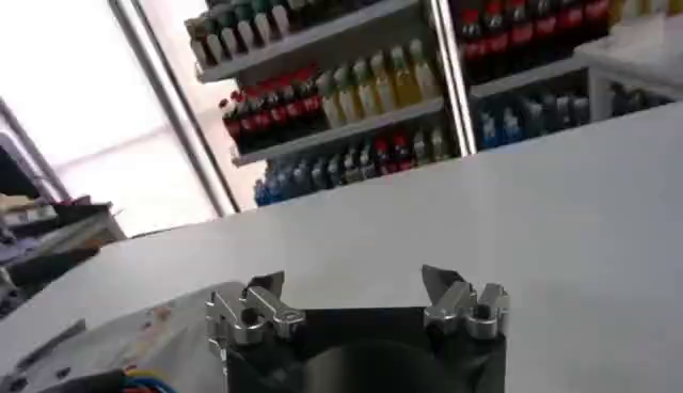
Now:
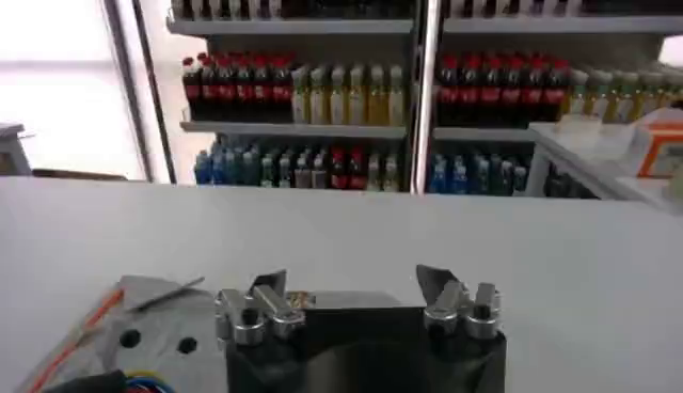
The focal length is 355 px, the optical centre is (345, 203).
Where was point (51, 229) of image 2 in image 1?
[143, 279]
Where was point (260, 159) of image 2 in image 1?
[310, 172]
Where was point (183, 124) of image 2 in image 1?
[234, 161]
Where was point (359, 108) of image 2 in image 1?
[388, 94]
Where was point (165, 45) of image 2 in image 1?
[202, 96]
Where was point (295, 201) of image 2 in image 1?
[341, 199]
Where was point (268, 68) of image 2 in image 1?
[293, 85]
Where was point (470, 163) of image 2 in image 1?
[520, 112]
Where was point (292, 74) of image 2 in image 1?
[317, 82]
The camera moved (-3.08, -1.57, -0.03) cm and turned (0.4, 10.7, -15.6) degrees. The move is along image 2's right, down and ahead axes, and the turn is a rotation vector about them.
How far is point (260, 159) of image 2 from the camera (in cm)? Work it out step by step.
In image 1: (310, 172)
Lens distortion: small
Corrected for the turn = (310, 172) rotated by (-0.4, -10.7, 15.6) degrees = (252, 156)
Disparity in x = 252 - 260 = -8 px, too small to triangulate
Depth ≈ 148.0 cm
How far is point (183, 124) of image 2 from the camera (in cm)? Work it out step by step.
In image 1: (234, 161)
Lens distortion: small
Corrected for the turn = (234, 161) rotated by (-0.4, -10.7, 15.6) degrees = (174, 120)
Disparity in x = 174 - 183 = -9 px, too small to triangulate
Depth ≈ 140.5 cm
